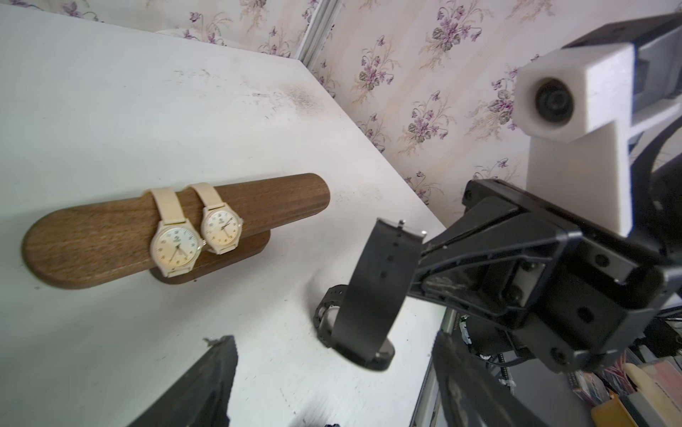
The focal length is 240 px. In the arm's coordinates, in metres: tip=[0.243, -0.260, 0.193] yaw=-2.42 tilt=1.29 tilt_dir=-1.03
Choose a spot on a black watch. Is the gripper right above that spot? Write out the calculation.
Black watch: pixel (372, 288)
Where the gripper would land: (229, 407)
Offset right in the image ≈ 0.007 m
Offset up in the image ≈ 0.017 m
Image right, in the arm's axes = (cos(yaw), sin(yaw)) = (cos(-2.42), sin(-2.42)) = (-0.751, -0.661)
Image up, in the arm's axes = (-sin(yaw), cos(yaw)) = (0.661, -0.751)
Move = offset right × image right + offset up × image up = 0.007 × (-0.751, -0.661) + 0.017 × (0.661, -0.751) = (0.006, -0.017) m
Target = tip + move = (0.243, -0.260) + (0.006, -0.017) = (0.249, -0.277) m
Length of the move = √(0.006² + (-0.017)²) = 0.018 m
Lined up (within 0.02 m)? 0.018 < 0.02, so yes
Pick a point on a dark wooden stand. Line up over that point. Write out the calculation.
Dark wooden stand: pixel (92, 240)
Where the gripper would land: (229, 407)
Offset right in the image ≈ -0.125 m
Offset up in the image ≈ 0.064 m
Image right, in the arm's axes = (cos(yaw), sin(yaw)) = (cos(-2.42), sin(-2.42)) = (-0.751, -0.661)
Image up, in the arm's axes = (-sin(yaw), cos(yaw)) = (0.661, -0.751)
Move = offset right × image right + offset up × image up = -0.125 × (-0.751, -0.661) + 0.064 × (0.661, -0.751) = (0.136, 0.035) m
Target = tip + move = (0.243, -0.260) + (0.136, 0.035) = (0.379, -0.225) m
Length of the move = √(0.136² + 0.035²) = 0.140 m
Already lined up (within 0.02 m)? 0.140 ≥ 0.02, so no
